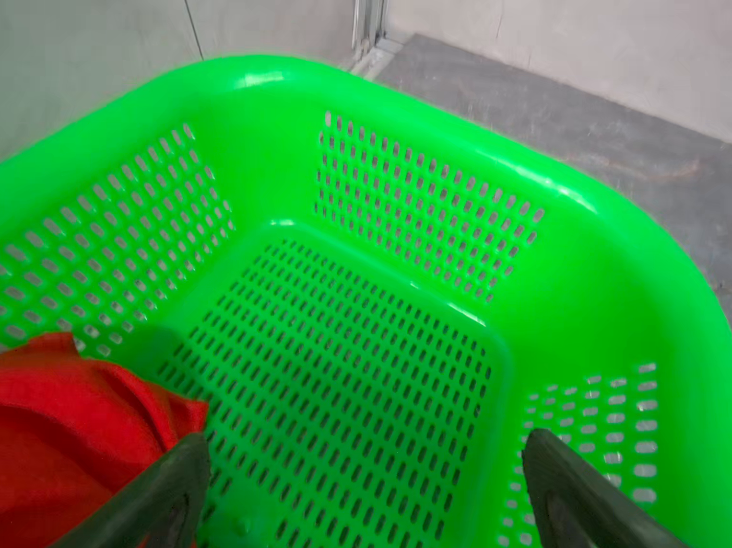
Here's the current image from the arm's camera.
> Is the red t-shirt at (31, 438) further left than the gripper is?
yes
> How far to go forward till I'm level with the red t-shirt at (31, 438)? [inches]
roughly 0.6 in
